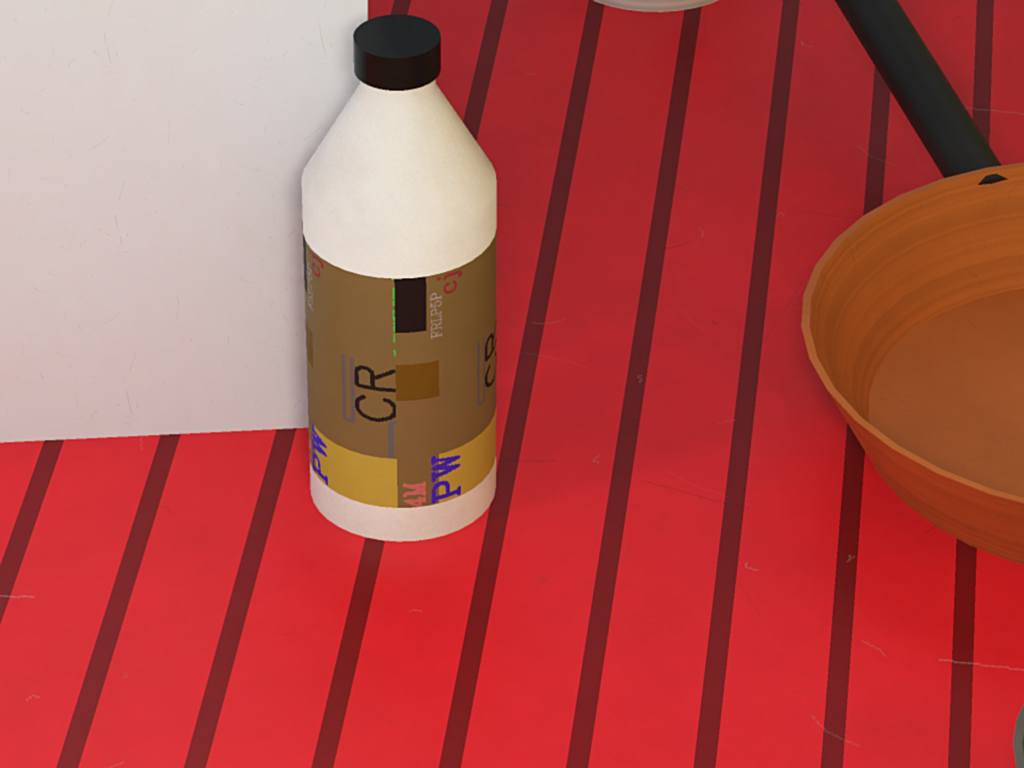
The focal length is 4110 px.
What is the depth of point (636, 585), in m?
1.466
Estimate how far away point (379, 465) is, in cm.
146.8
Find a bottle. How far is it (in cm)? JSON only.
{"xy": [400, 299], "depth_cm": 142.7}
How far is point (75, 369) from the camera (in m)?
1.521
